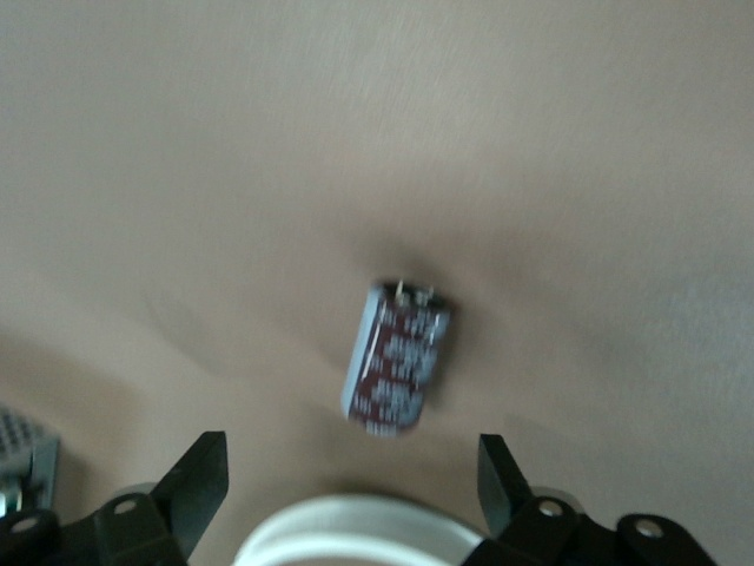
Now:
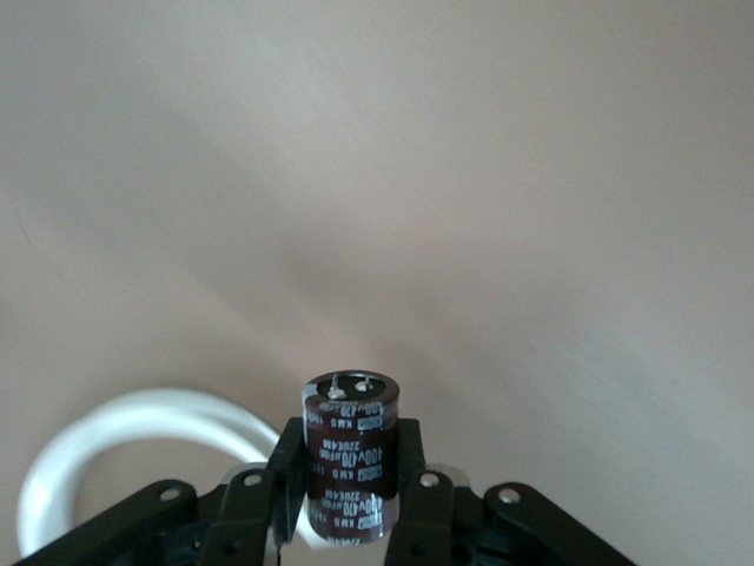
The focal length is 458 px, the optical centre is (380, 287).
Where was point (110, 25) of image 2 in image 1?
[211, 32]
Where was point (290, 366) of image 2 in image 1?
hidden
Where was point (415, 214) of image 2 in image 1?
[671, 224]
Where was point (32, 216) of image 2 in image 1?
[154, 288]
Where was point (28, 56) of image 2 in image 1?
[126, 95]
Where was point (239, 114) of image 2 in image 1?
[392, 119]
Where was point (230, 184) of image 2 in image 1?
[388, 218]
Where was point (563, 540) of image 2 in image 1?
on the gripper
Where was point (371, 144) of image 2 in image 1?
[595, 129]
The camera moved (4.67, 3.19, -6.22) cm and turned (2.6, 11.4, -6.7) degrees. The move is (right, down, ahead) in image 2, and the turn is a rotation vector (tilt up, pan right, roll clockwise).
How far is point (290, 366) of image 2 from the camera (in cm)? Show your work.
Same point in image 1: hidden, so can't triangulate
Depth by eye ≈ 24.1 cm
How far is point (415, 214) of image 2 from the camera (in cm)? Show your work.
Same point in image 1: (671, 224)
Lens distortion: small
Without the rotation = (671, 224) rotated by (-2.6, -11.4, 6.7) degrees = (559, 276)
Parallax in x = 559 - 415 = 144 px
Pixels from centre = 559 - 380 = 179 px
Depth = (focal length · move right - pixels from centre · move ahead) / parallax = (458 · 4.67 - 179 · (-6.22)) / 144 = (2138.86 - (-1113.38)) / 144 = 3252.24 / 144 = 22.6 cm
